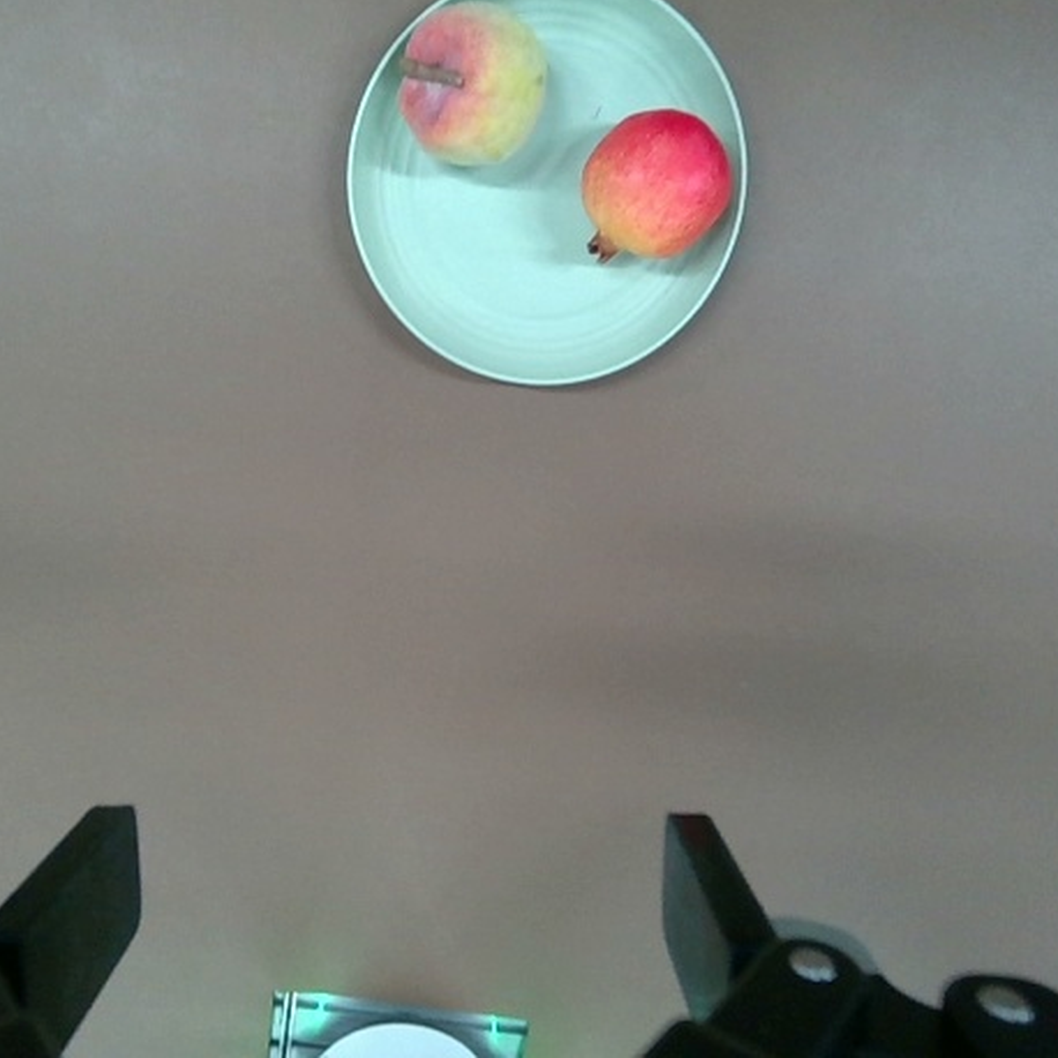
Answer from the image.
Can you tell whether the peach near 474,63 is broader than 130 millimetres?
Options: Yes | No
No
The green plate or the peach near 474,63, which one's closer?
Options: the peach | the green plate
the peach
